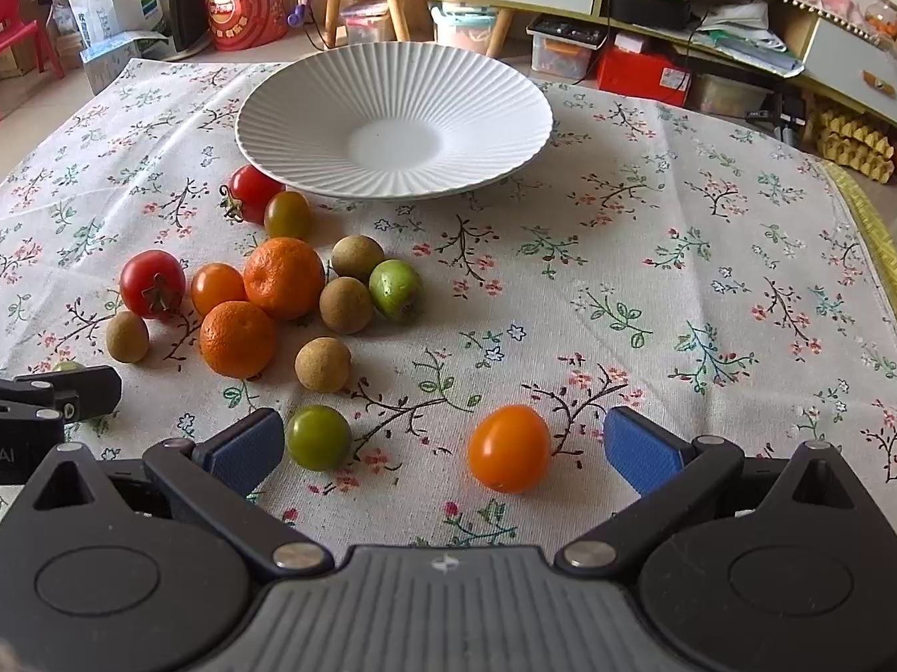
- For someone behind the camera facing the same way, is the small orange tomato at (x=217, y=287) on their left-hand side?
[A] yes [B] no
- [A] yes
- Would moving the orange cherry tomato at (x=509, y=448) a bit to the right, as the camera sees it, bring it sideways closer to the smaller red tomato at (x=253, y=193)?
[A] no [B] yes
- [A] no
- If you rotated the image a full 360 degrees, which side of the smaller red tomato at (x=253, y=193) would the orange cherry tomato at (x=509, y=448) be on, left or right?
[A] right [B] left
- [A] right
